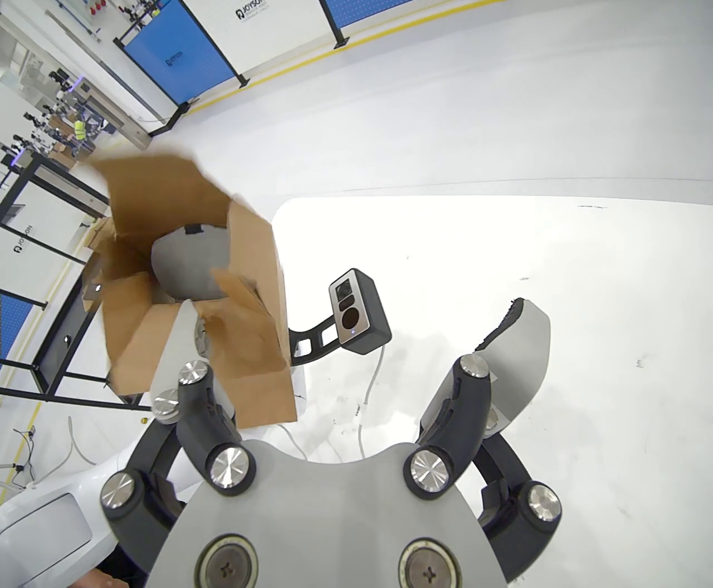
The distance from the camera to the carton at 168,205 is 12.8 centimetres.
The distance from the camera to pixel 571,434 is 28.5 centimetres.
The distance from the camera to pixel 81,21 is 251.1 centimetres.
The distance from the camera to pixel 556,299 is 34.8 centimetres.
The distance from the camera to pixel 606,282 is 32.6 centimetres.
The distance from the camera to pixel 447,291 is 42.4 centimetres.
